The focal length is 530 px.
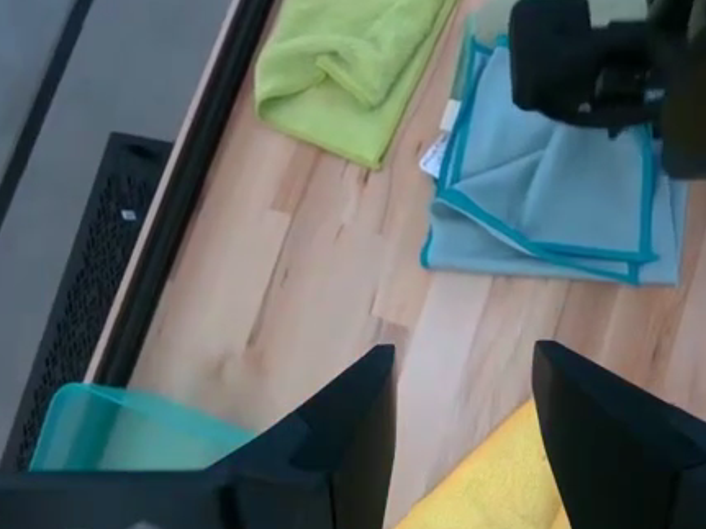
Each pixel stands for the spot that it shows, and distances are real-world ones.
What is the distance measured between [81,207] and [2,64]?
0.659 m

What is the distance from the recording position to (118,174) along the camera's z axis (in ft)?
2.834

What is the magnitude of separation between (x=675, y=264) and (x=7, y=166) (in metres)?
2.003

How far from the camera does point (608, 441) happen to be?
0.069 m

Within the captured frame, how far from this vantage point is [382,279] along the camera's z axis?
1.356 feet

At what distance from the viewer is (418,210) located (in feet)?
1.359

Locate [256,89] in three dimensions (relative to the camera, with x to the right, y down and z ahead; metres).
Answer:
(-0.081, -0.151, 0.470)

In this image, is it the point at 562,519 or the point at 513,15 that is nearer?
the point at 513,15

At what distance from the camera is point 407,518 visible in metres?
0.370

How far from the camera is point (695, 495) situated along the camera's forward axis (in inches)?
1.99

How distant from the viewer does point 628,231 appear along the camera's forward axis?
353 millimetres

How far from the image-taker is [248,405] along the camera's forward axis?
433mm

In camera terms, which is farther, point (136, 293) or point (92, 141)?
point (92, 141)

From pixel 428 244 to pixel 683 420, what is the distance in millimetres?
334

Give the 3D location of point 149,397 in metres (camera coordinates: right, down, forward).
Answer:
(-0.167, 0.111, 0.459)

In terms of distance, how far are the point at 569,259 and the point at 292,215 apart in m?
0.225

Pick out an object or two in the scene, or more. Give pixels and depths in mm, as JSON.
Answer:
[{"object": "white tag", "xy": [433, 158], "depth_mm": 406}]

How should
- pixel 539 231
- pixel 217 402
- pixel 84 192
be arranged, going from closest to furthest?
pixel 539 231
pixel 217 402
pixel 84 192
